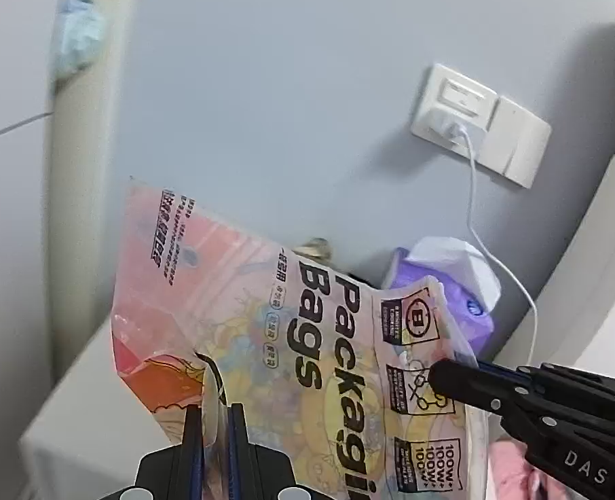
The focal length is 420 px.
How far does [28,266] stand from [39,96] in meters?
0.201

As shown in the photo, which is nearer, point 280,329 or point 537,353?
point 280,329

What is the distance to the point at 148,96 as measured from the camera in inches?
17.43

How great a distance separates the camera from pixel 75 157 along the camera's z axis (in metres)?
0.440

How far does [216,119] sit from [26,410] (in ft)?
1.553

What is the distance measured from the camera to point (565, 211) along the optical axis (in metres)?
0.490

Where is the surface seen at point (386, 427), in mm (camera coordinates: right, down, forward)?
(39, 79, 180)

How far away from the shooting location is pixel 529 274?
0.536 metres

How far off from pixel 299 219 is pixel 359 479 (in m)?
0.392

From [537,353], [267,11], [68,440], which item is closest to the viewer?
[68,440]

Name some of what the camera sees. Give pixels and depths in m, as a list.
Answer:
- wall socket (455, 109): 0.441 m

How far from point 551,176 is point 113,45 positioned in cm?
53.5

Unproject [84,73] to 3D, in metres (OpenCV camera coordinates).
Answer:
(-0.233, -0.208, 0.394)

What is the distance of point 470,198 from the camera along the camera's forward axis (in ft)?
1.632

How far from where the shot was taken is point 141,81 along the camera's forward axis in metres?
0.433

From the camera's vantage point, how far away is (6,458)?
411 mm

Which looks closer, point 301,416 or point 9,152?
point 301,416

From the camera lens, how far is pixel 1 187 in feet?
1.044
